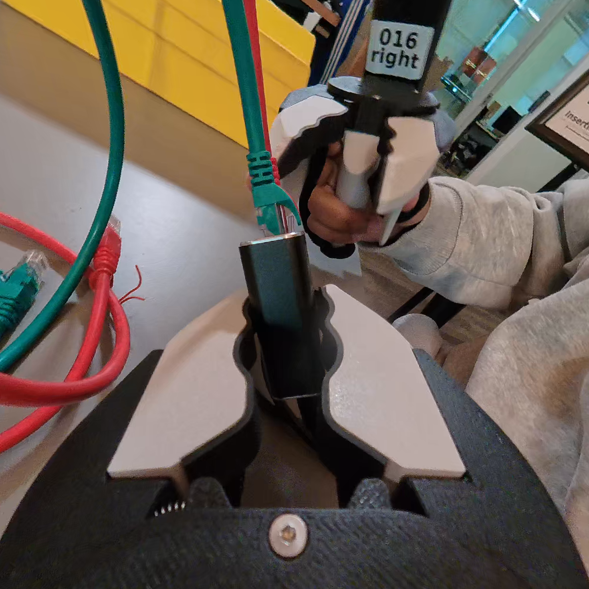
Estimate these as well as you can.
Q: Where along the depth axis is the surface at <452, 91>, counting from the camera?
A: Depth: 475.7 centimetres.
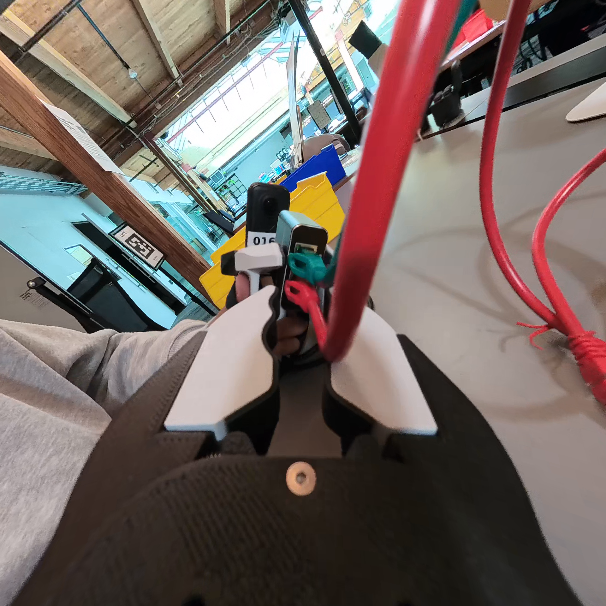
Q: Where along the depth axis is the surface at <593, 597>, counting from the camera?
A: Depth: 8.0 centimetres.
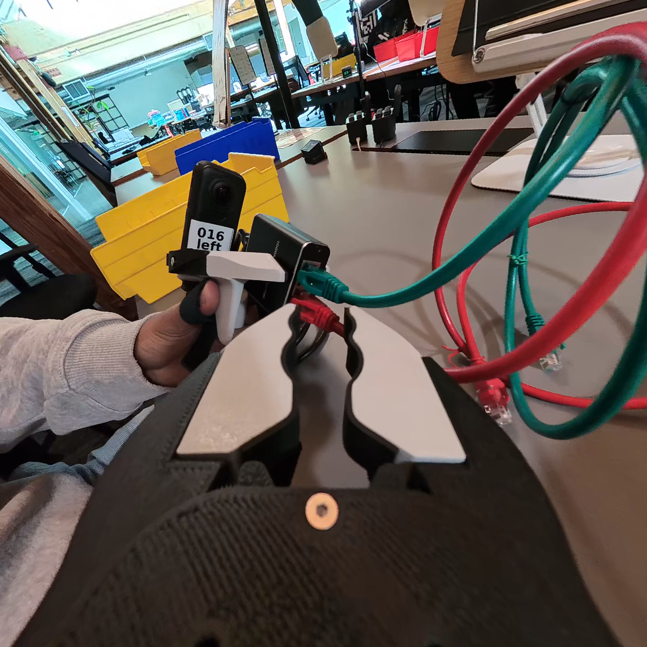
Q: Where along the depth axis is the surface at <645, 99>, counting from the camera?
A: Depth: 7.2 centimetres.
